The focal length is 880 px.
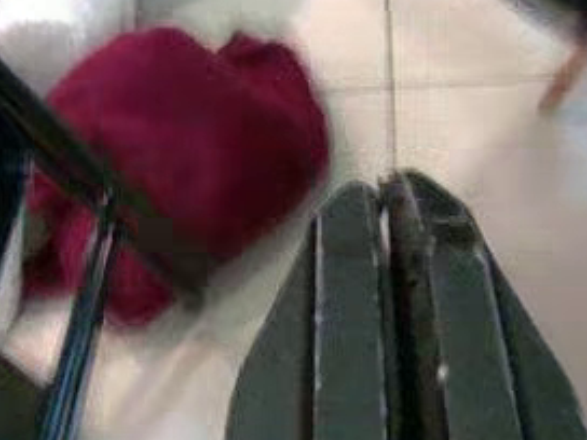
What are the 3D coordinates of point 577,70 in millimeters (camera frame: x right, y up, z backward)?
(307, 162, -931)

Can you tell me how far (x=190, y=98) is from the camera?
83.7cm

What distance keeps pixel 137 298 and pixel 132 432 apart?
4.87 inches

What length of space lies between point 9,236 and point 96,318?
0.363ft

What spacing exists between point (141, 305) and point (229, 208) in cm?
13.1

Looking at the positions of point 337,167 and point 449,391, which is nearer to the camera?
point 449,391

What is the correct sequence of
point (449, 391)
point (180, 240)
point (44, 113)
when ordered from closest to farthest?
point (449, 391), point (44, 113), point (180, 240)

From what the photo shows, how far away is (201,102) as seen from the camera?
0.841 meters

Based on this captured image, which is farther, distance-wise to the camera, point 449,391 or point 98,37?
point 98,37

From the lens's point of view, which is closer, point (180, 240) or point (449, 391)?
point (449, 391)

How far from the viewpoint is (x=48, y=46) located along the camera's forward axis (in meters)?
0.841

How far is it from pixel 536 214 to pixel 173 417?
40.4cm

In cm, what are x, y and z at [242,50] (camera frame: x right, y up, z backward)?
(-5.8, 19.4, -99.3)

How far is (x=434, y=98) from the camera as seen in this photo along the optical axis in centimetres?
96.6

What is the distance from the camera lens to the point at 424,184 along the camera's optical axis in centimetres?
10.5

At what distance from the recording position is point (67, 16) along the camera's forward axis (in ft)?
2.783

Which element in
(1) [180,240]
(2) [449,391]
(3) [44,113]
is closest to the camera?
(2) [449,391]

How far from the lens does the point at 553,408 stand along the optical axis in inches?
2.94

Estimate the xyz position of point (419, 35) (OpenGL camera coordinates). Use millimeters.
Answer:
(148, 217, -1012)

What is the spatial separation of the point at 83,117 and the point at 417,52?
0.398m

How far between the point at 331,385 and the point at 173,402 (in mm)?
816

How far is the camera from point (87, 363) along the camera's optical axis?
26.99 inches

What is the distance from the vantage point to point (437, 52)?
39.18 inches
